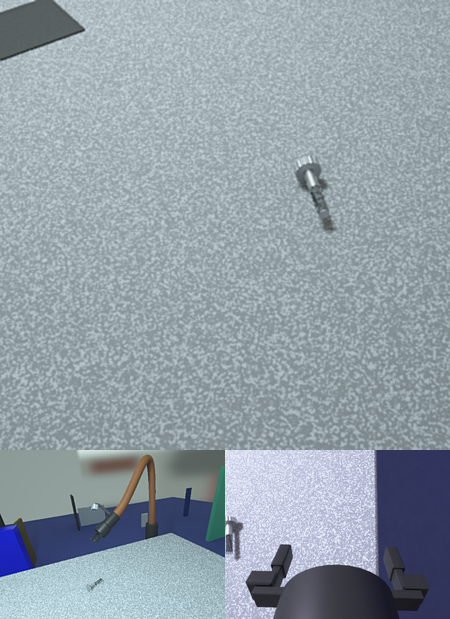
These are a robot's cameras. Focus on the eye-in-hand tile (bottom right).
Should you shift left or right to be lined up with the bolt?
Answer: left
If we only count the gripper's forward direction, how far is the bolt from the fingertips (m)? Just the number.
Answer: 0.127
